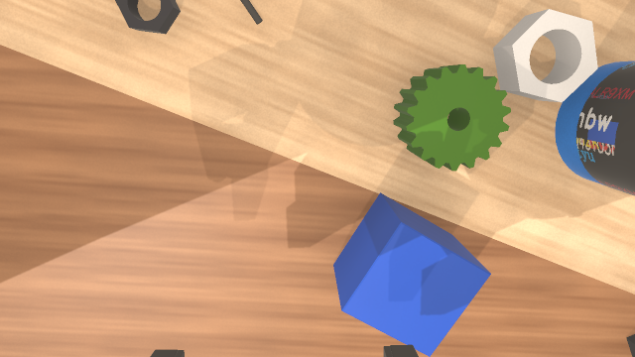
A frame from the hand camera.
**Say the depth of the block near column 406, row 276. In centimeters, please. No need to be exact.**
15 centimeters

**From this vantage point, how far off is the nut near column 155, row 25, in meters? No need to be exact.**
0.16 meters

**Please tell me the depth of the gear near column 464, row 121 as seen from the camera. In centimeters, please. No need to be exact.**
17 centimeters

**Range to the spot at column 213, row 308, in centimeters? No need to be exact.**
20 centimeters

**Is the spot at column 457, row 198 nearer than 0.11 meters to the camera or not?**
no

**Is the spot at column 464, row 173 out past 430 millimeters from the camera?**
no

